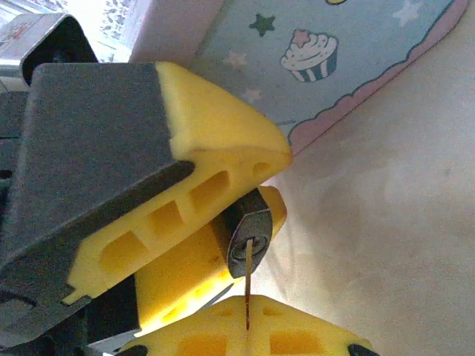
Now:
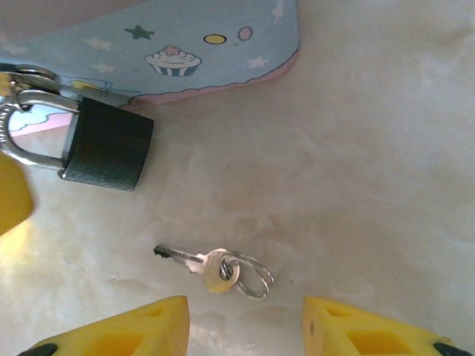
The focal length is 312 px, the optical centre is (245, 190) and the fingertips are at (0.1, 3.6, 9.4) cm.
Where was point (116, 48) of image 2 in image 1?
[251, 58]
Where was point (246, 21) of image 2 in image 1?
out of view
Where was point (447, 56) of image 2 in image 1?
out of view
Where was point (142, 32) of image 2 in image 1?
[264, 23]
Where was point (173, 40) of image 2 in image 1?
[296, 20]
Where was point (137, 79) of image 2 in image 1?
[285, 101]
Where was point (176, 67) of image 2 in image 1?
[315, 65]
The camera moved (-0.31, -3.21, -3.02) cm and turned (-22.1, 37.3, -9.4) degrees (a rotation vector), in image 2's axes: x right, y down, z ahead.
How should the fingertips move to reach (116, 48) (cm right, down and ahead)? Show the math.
Same point in image 1: (251, 58)
Lens distortion: small
Corrected for the turn = (251, 58) rotated by (22.1, -37.3, 9.4) degrees = (27, -210)
Disparity in y = -210 - 48 = -258 px
Pixels from centre = -210 - 190 = -400 px
Depth = (focal length × move down - pixels from centre × move ahead) / disparity = (312 × (-3.21) - (-400) × (-3.02)) / (-258) = (-1001.52 - 1208) / (-258) = -2209.52 / (-258) = 8.6 cm
Right of the camera = (x - centre x) × depth / focal length = (116 - 245) × 8.6 / 312 = -3.6 cm
Down from the camera = (y - centre y) × depth / focal length = (48 - 190) × 8.6 / 312 = -3.9 cm
From the fingertips = (right, down, depth) - fingertips = (-3.6, -3.9, 8.6) - (0.1, 3.6, 9.4) = (-3.7, -7.5, -0.8) cm
Is that point where the fingertips would close? no
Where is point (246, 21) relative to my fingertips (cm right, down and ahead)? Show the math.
Same point in image 1: out of view, so can't triangulate
Depth by eye ≈ 8.1 cm
Right of the camera = (x - centre x) × depth / focal length = (246 - 245) × 8.1 / 312 = 0.0 cm
Down from the camera = (y - centre y) × depth / focal length = (21 - 190) × 8.1 / 312 = -4.4 cm
From the fingertips = (right, down, depth) - fingertips = (0.0, -4.4, 8.1) - (0.1, 3.6, 9.4) = (-0.1, -8.0, -1.3) cm
Is that point where the fingertips would close? no
